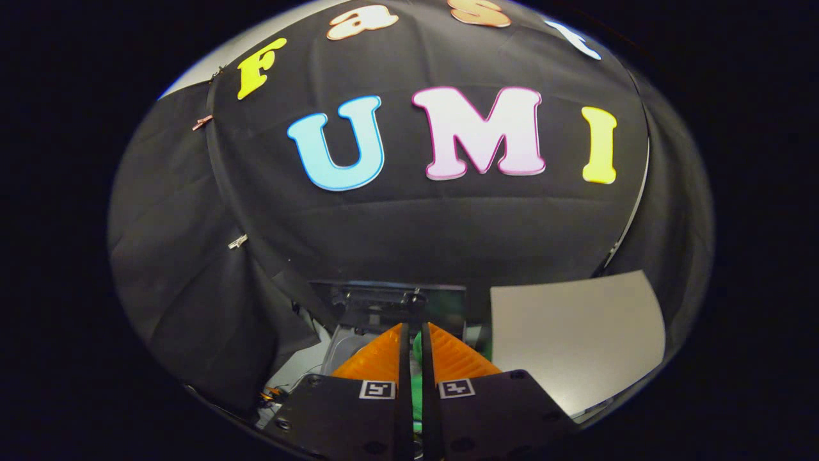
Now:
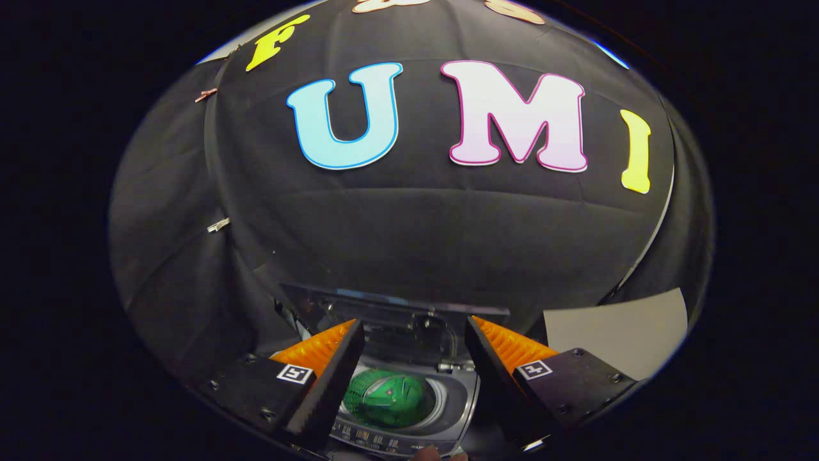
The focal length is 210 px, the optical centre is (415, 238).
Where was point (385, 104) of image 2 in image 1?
[371, 134]
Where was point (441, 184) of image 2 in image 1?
[423, 195]
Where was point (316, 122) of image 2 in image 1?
[317, 152]
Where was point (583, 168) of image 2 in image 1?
[542, 169]
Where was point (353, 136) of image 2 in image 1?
[349, 163]
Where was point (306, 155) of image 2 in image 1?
[312, 180]
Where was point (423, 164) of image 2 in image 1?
[407, 181]
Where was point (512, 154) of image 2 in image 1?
[476, 167]
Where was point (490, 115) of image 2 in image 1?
[455, 136]
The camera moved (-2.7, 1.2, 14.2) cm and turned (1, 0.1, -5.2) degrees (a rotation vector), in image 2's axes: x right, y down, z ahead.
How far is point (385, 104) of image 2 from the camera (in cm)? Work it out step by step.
Same point in image 1: (371, 134)
Lens distortion: too large to triangulate
Depth by eye ≈ 36.4 cm
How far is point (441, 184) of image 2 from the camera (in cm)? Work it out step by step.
Same point in image 1: (423, 195)
Lens distortion: too large to triangulate
Depth by eye ≈ 47.2 cm
